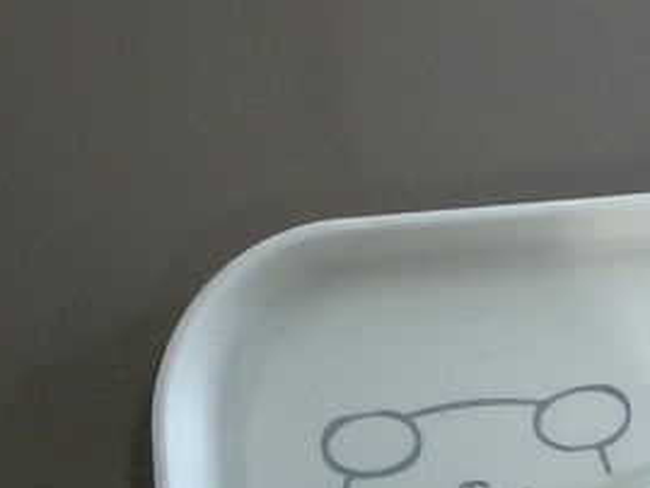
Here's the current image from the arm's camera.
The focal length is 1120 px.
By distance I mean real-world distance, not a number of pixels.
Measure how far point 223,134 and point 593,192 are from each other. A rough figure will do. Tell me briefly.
It's about 8 cm.
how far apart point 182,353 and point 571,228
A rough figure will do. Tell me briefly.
The distance is about 8 cm.
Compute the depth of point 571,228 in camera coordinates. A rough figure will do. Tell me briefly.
I'd say 22 cm.
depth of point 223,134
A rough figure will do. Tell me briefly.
Approximately 22 cm.
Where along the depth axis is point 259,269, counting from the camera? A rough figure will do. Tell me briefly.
21 cm.
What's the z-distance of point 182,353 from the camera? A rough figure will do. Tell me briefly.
The camera is 21 cm from point 182,353.
